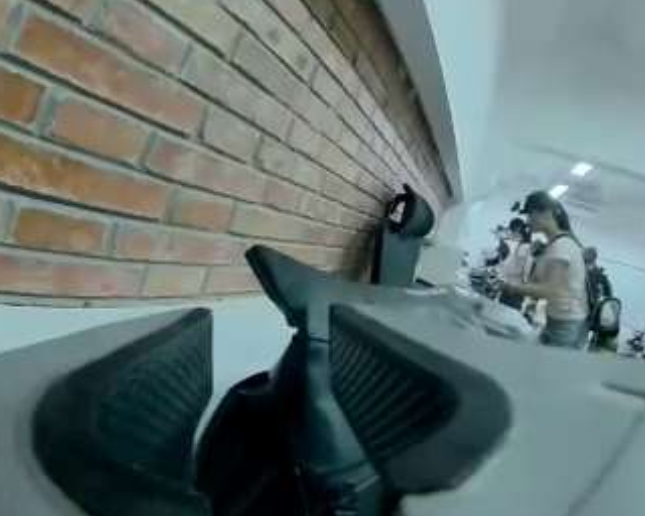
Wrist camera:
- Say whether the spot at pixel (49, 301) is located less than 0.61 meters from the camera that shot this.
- yes
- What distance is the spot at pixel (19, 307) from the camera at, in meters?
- 0.250 meters
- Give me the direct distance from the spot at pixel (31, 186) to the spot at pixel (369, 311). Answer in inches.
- 12.6 inches
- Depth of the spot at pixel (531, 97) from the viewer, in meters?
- 2.285 meters
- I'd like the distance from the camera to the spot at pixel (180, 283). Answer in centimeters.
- 44.5 centimeters
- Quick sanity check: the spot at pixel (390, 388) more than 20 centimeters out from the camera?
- no
